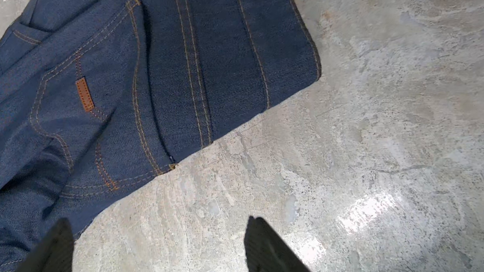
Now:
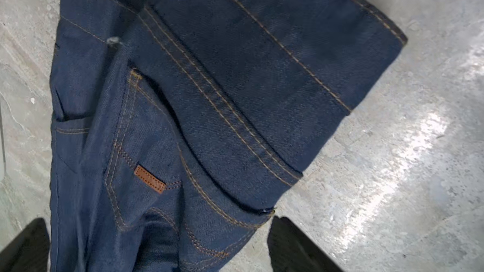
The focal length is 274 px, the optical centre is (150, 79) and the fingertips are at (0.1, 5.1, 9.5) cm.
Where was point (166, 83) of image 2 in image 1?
[159, 12]
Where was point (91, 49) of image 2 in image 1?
out of view
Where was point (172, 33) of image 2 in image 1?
out of view
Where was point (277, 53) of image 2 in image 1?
[245, 39]
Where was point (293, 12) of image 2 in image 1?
[267, 21]
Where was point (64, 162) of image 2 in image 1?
out of view
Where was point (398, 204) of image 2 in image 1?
[261, 211]
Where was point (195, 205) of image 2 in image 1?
[121, 121]
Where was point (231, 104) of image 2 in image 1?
[197, 54]
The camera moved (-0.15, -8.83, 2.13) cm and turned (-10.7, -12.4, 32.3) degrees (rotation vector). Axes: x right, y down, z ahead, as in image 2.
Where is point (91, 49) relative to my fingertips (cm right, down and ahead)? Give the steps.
Same point in image 1: out of view, so can't triangulate
Depth by eye ≈ 24.8 cm
Right of the camera ≈ -5.3 cm
Down from the camera ≈ -2.5 cm
From the fingertips = (right, down, depth) − fingertips = (-5.3, -2.5, 24.8) − (0.1, 5.1, 9.5) = (-5.4, -7.6, 15.3) cm
Would closing now pinch that exact spot? no
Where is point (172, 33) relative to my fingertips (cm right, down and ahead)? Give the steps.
Same point in image 1: out of view, so can't triangulate
Depth by eye ≈ 17.5 cm
Right of the camera ≈ 1.4 cm
Down from the camera ≈ -2.7 cm
From the fingertips = (right, down, depth) − fingertips = (1.4, -2.7, 17.5) − (0.1, 5.1, 9.5) = (1.3, -7.8, 8.0) cm
Would closing now pinch that exact spot? no
